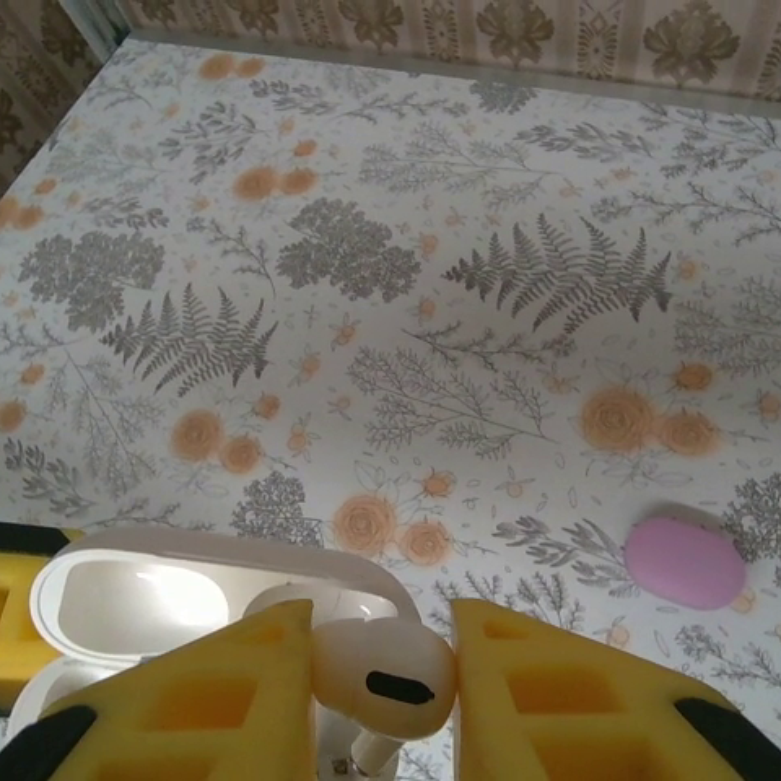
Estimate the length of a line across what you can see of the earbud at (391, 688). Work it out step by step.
True size ≈ 1.7 cm
Edges: (353, 620), (419, 737)
Size in the image = √((419 − 353)² + (737 − 620)²) = 134 px
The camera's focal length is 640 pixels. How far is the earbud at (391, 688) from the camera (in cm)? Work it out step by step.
Depth = focal length × true size / size in the image = 640 × 1.7 / 134 = 8.1 cm
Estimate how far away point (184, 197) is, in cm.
58.0
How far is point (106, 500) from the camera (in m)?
0.463
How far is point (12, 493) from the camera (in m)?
0.485
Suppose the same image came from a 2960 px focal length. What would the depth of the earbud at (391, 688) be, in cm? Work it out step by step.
Depth = focal length × true size / size in the image = 2960 × 1.7 / 134 = 37.6 cm
